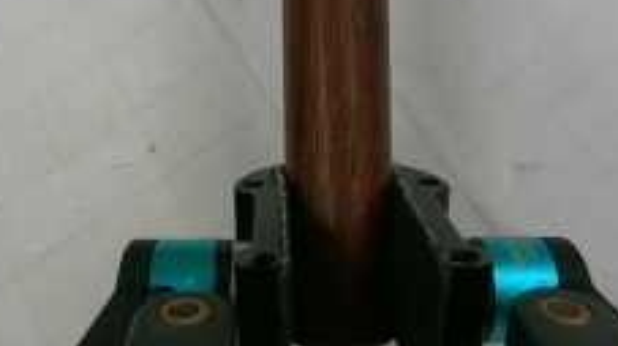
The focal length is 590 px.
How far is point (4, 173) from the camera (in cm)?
16.0
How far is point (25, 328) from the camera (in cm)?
14.8
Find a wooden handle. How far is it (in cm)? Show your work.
Pixel: (336, 93)
Opposite edges: (288, 111), (389, 108)
Span in pixels = √((389 - 288)² + (111 - 108)²) = 101 px
Actual span ≈ 1.6 cm
Distance = focal length · actual span / span in pixels = 590 · 1.6 / 101 = 9.3 cm
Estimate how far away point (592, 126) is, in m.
0.124
